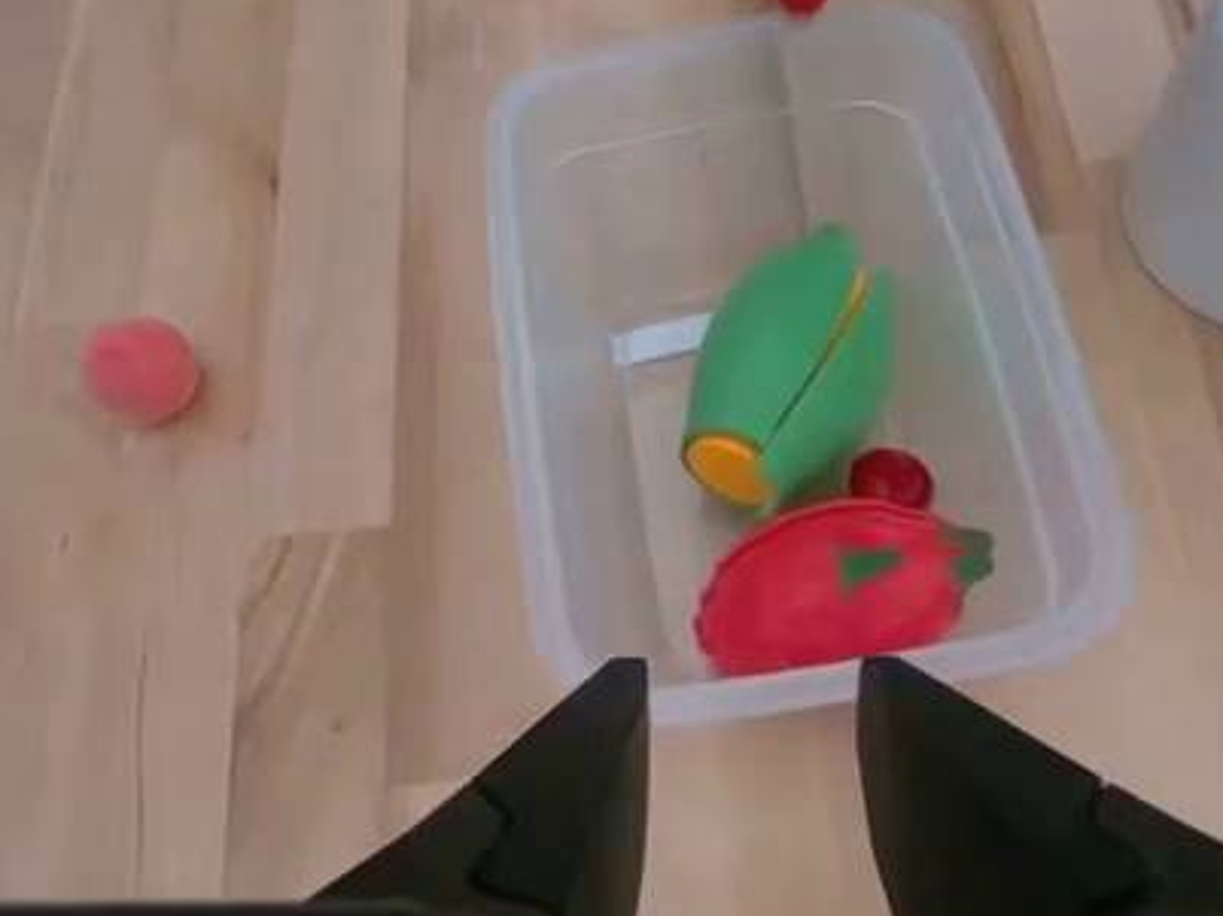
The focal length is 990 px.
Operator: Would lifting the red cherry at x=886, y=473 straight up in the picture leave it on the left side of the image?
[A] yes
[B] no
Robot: [B]
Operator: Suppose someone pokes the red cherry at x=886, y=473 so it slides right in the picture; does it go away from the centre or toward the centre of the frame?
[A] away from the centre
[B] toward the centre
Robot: [A]
